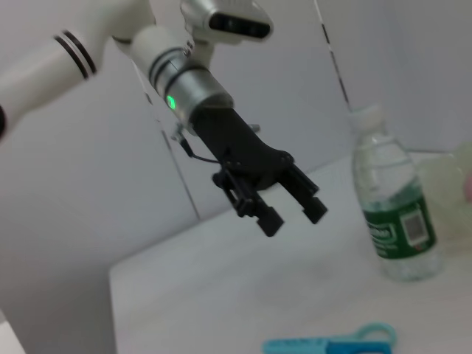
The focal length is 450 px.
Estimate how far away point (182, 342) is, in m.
0.499
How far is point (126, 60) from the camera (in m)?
0.891
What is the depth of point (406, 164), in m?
0.425
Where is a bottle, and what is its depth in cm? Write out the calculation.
Position in the image: (394, 214)
Opposite edges: (365, 108), (415, 280)
Size in pixels = sqrt((415 - 365)**2 + (280 - 108)**2) = 179 px
True size ~ 17.5 cm
Distance = focal length * true size / size in pixels = 450 * 17.5 / 179 = 44.0 cm
